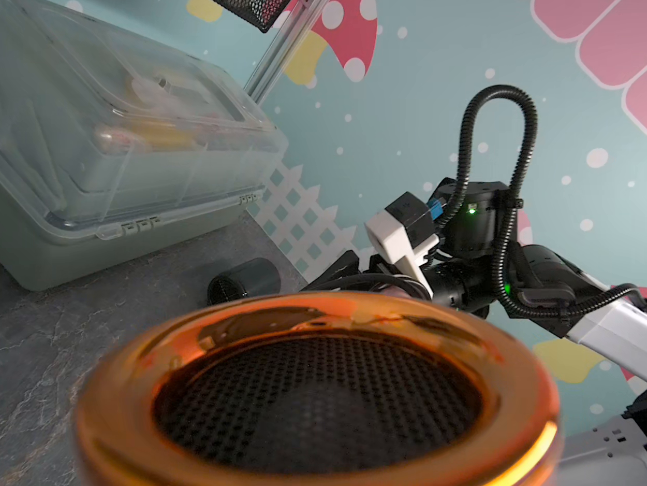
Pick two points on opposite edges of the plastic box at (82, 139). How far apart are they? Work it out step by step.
Physical size ≈ 30.7 cm
Opposite edges: (22, 285), (127, 31)
Apparent size = sqrt((127 - 22)^2 + (285 - 31)^2) = 275 px
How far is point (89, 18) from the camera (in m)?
0.392
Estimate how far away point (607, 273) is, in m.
0.635
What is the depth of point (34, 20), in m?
0.311
